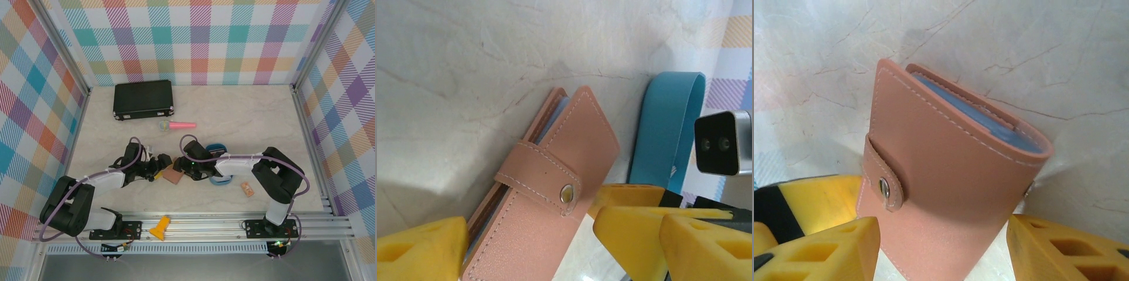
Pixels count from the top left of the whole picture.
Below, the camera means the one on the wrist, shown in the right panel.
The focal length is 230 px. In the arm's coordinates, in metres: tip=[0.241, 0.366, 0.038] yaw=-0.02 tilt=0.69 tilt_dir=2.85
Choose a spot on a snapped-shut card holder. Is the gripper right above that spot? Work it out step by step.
Snapped-shut card holder: pixel (947, 176)
Going straight down, the gripper lands at: (945, 225)
Offset right in the image ≈ 0.003 m
Offset up in the image ≈ 0.023 m
Image right, in the arm's axes = (cos(yaw), sin(yaw)) = (cos(-0.02), sin(-0.02)) = (1.000, -0.020)
Image up, in the arm's axes = (-sin(yaw), cos(yaw)) = (0.020, 1.000)
Move = offset right × image right + offset up × image up = 0.003 × (1.000, -0.020) + 0.023 × (0.020, 1.000) = (0.003, 0.023) m
Goal = tip + move = (0.241, 0.366) + (0.003, 0.023) = (0.244, 0.389) m
Length of the move = √(0.003² + 0.023²) = 0.023 m
Lined up (within 0.02 m)? 0.023 ≥ 0.02, so no
